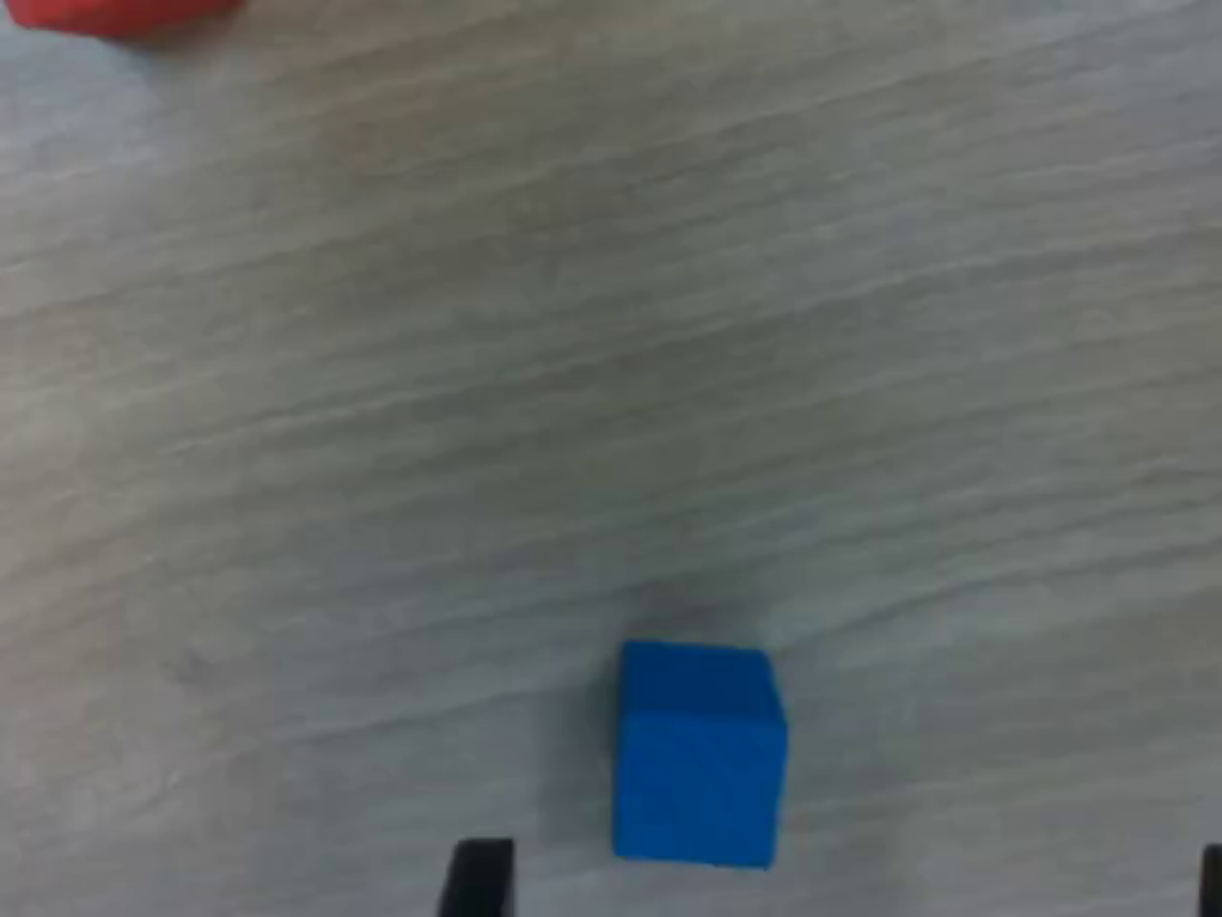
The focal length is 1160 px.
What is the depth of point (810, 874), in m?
0.212
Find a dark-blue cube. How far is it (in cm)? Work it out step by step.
Pixel: (701, 715)
Endpoints: (697, 863), (706, 647)
Span in pixels = √((706 - 697)² + (863 - 647)²) = 216 px
True span ≈ 3.5 cm
Depth = focal length · true span / span in pixels = 1160 · 3.5 / 216 = 18.8 cm
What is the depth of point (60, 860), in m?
0.212
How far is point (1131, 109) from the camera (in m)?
0.178
